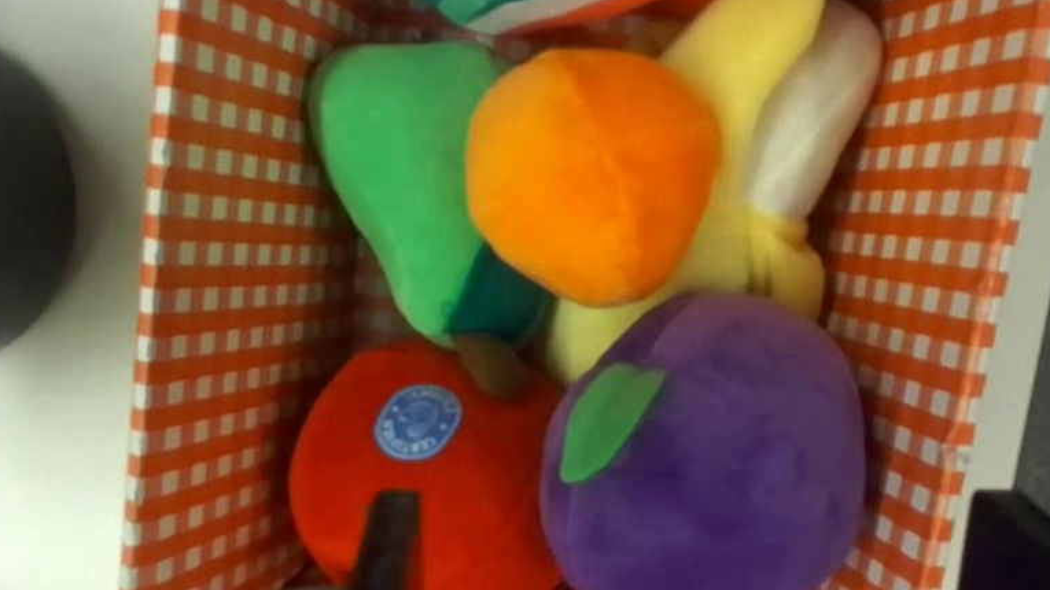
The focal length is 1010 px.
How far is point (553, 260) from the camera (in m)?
0.212
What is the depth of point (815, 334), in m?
0.218
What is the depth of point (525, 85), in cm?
20.7
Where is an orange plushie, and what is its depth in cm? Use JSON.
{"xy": [596, 133], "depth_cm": 20.1}
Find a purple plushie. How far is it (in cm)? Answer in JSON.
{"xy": [700, 500], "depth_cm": 19.3}
